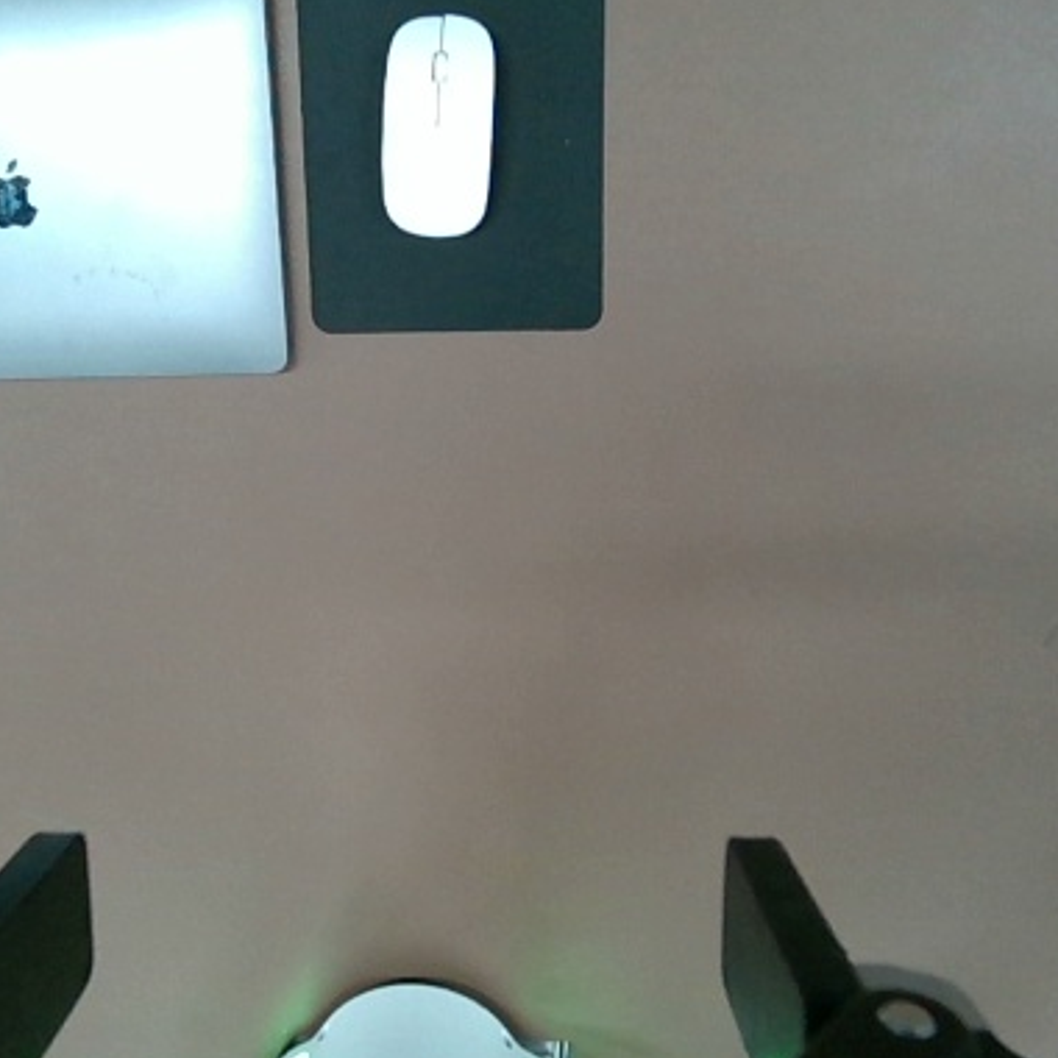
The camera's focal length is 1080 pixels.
To pan the camera from the mouse toward the silver laptop, which way should it not turn, right or left? -> right
Is it a mistake to think the mouse is smaller in real life than the silver laptop? -> no
If a camera held a short fixed distance away must tile images to capture a whole object, which of the silver laptop or the mouse would need more tiles? -> the silver laptop
Drawing a vertical divider line midway between the silver laptop and the mouse, which side of it is the silver laptop on, left or right? -> left
